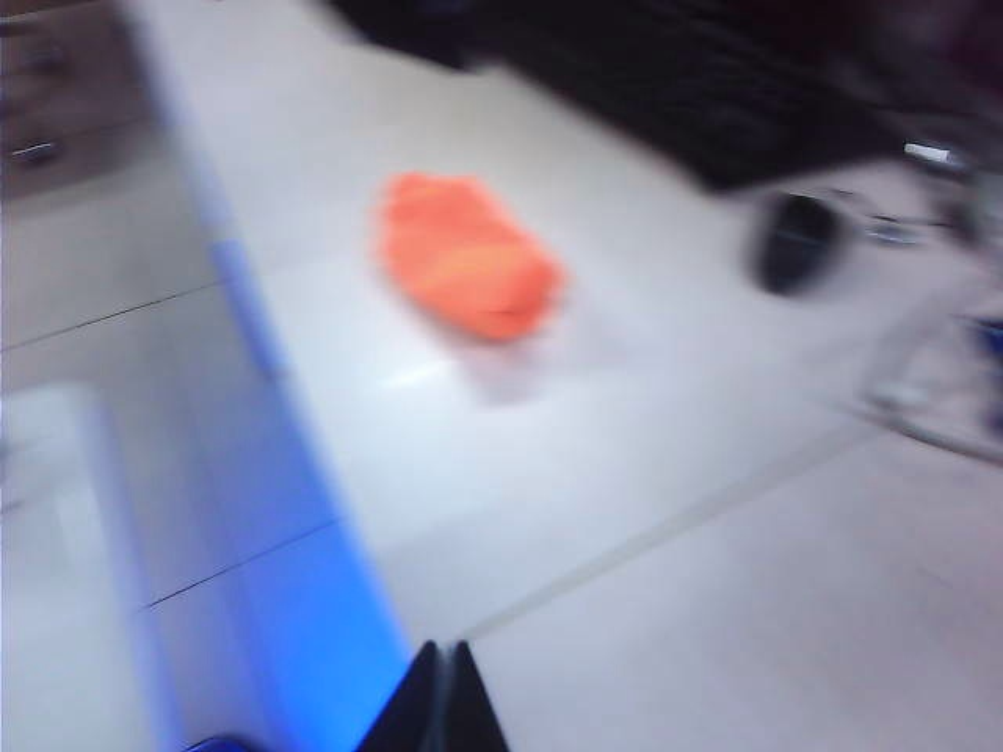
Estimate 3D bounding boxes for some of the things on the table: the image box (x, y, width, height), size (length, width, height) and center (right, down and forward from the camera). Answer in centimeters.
orange cloth: [379, 174, 182, 166], [16.4, 8.3, 5.3], [-3.2, -8.4, 51.0] cm

